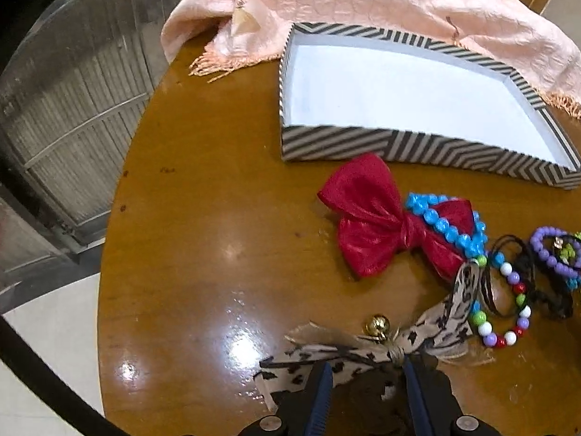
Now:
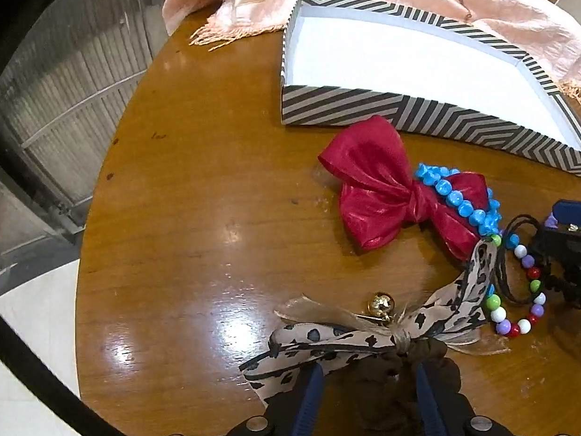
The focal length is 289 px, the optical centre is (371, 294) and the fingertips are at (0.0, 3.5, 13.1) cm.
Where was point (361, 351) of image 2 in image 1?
[362, 365]
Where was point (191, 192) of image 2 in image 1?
[201, 226]
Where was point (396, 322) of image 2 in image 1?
[391, 340]
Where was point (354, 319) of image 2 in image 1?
[354, 339]
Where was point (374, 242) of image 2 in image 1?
[370, 270]
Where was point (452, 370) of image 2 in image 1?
[442, 380]
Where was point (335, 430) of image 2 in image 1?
out of view
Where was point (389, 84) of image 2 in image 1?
[380, 116]
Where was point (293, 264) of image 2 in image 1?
[298, 292]
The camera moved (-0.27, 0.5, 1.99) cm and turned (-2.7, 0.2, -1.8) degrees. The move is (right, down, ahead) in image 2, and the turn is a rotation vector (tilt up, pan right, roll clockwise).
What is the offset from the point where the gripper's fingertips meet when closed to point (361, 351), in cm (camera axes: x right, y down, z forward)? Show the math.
Same point in image 1: (362, 365)
Lens distortion: small
Without the rotation = (362, 365) rotated by (2.7, -0.2, 1.8) degrees = (359, 350)
Parallax in x = 359 - 361 = -2 px, too small to triangulate
Depth: about 12.5 cm
Right of the camera = (x - centre x) * depth / focal length = (361 - 371) * 12.5 / 289 = -0.4 cm
Down from the camera = (y - centre y) * depth / focal length = (351 - 294) * 12.5 / 289 = 2.5 cm
From the fingertips = (right, down, depth) - fingertips = (-0.4, 2.5, 12.5) - (0.0, 3.5, 13.1) = (-0.4, -1.0, -0.6) cm
Between the fingers? maybe
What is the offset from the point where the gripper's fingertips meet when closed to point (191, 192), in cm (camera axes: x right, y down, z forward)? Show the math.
Same point in image 1: (201, 226)
Lens distortion: too large to triangulate
Depth: about 14.7 cm
Right of the camera: about -11.3 cm
Down from the camera: about -6.4 cm
From the fingertips = (right, down, depth) - fingertips = (-11.3, -6.4, 14.7) - (0.0, 3.5, 13.1) = (-11.3, -9.9, 1.6) cm
Between the fingers? no
